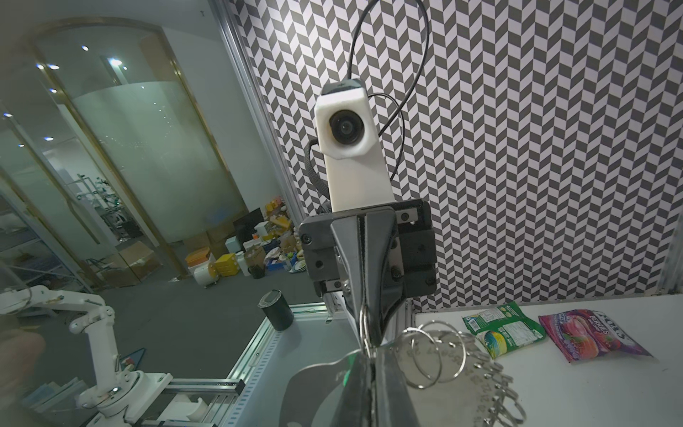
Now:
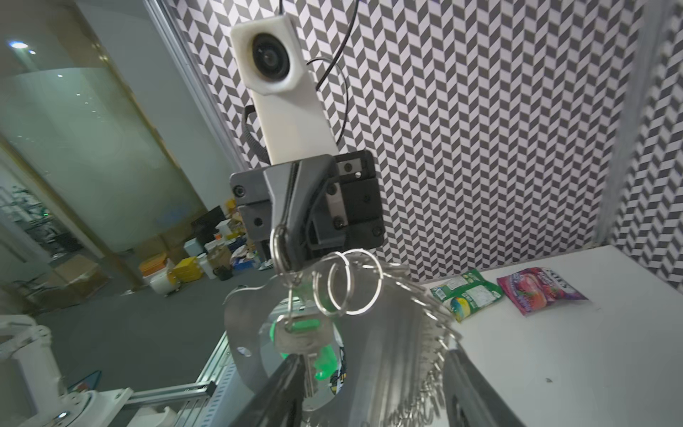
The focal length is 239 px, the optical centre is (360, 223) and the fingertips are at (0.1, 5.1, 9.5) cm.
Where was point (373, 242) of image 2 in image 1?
[426, 291]
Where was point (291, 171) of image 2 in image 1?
[359, 230]
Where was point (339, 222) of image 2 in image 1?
[396, 273]
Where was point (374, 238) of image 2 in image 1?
[427, 288]
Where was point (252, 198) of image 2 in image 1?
[317, 245]
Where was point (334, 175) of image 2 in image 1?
[395, 229]
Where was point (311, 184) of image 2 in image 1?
[380, 250]
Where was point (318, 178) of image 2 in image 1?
[385, 242]
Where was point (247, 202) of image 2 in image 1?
[312, 248]
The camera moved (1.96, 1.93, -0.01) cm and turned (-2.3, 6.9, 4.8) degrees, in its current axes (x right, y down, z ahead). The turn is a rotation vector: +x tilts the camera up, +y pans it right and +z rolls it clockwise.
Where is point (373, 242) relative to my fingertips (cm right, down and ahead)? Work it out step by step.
Same point in image 1: (426, 291)
Lens distortion: small, but non-square pixels can throw off triangulation
Estimated depth ≈ 17.5 cm
Right of the camera = (x - centre x) · depth / focal length = (373 - 360) · 17.5 / 239 = 1.0 cm
Down from the camera = (y - centre y) · depth / focal length = (242 - 223) · 17.5 / 239 = 1.4 cm
From the fingertips = (right, down, depth) - fingertips = (1.0, 1.4, 17.5) - (0.1, 5.1, 9.5) = (0.9, -3.7, 8.0) cm
Between the fingers? no
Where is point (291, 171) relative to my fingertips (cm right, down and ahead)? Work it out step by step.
Same point in image 1: (359, 230)
Lens distortion: small, but non-square pixels can throw off triangulation
Estimated depth ≈ 14.0 cm
Right of the camera ≈ -4.0 cm
Down from the camera ≈ -2.9 cm
From the fingertips = (right, down, depth) - fingertips = (-4.0, -2.9, 14.0) - (0.1, 5.1, 9.5) = (-4.1, -8.0, 4.5) cm
Between the fingers? no
